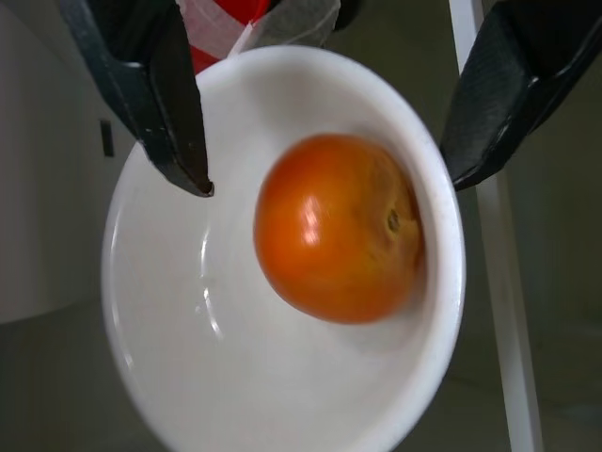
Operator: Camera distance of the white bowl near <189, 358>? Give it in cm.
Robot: 16.4cm.
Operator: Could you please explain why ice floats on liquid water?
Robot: Ice floats because it is less dense than liquid water.
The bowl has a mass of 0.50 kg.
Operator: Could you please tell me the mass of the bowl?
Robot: It is 0.50 kg.
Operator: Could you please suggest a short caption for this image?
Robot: A gripper poised over a tomato in a white bowl.
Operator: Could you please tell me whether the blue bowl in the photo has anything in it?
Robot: The bowl is actually white rather than blue, and it has a tomato in it.
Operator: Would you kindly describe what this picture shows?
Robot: An orange-red tomato rests inside a white bowl, with two dark gripper fingers reaching in from the top of the view.
